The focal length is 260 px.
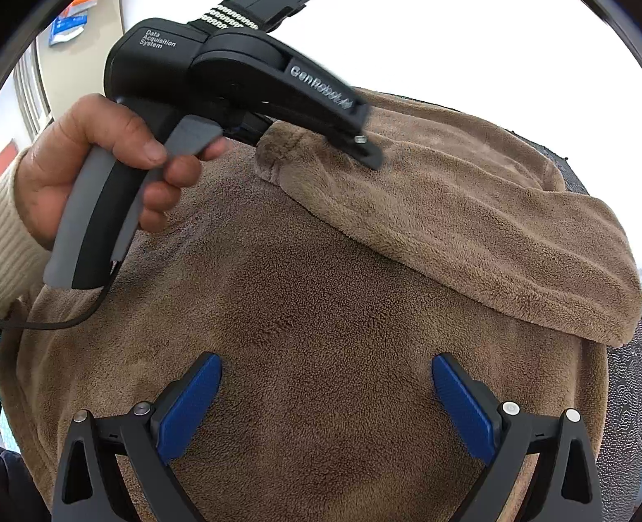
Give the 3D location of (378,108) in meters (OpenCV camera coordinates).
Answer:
(0.082, -0.227, 0.322)

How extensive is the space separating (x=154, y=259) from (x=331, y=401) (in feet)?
0.507

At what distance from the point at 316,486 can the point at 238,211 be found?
0.597 ft

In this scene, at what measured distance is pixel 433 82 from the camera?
419 mm

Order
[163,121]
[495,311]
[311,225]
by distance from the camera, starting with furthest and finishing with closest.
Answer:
[311,225], [495,311], [163,121]

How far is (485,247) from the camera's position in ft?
0.460

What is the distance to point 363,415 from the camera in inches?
3.81

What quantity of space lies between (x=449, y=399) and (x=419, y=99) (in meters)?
0.604

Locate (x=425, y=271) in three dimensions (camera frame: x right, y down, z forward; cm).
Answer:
(6.2, 0.6, 14.1)

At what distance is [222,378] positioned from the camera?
0.109 m

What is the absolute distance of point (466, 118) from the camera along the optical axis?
0.267m

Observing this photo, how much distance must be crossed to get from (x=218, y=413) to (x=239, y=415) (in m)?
0.011

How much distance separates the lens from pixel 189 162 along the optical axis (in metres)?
0.106

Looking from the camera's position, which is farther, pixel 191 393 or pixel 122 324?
pixel 122 324

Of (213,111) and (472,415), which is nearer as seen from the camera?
(472,415)

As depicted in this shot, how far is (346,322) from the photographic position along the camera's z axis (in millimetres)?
127

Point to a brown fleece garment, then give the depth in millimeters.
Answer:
(322, 303), 134 millimeters

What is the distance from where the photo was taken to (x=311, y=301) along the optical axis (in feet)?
0.443

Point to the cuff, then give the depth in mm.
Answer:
[289,154], 189 mm
